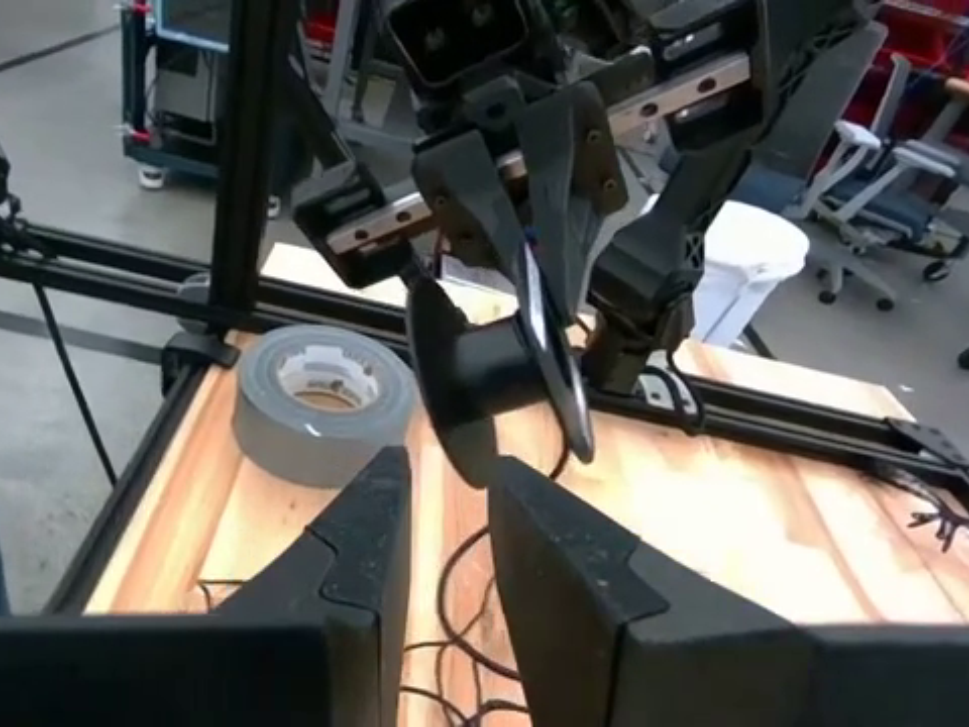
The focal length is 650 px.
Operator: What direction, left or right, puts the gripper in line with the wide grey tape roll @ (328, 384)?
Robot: left
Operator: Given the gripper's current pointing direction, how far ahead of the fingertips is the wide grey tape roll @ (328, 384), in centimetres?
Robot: 40.2 centimetres
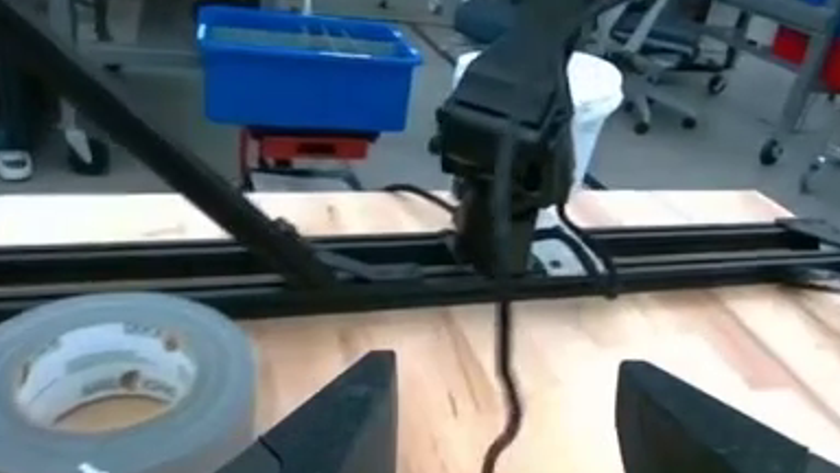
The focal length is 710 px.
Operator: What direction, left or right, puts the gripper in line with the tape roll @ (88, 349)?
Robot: left
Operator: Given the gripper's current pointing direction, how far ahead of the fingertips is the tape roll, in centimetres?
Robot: 22.4 centimetres
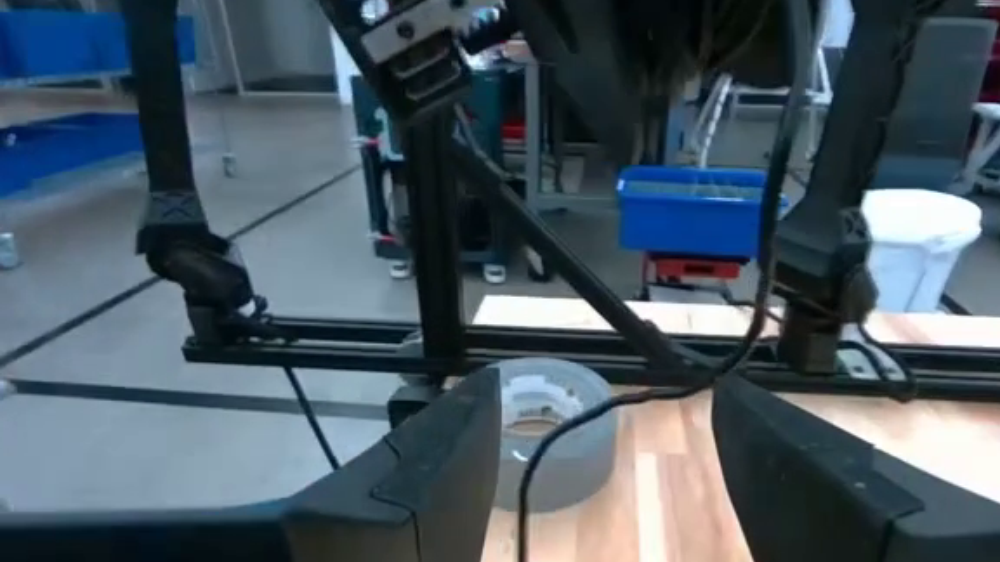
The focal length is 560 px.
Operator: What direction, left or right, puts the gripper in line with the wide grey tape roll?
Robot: left
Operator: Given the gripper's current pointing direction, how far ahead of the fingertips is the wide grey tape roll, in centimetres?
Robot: 32.4 centimetres
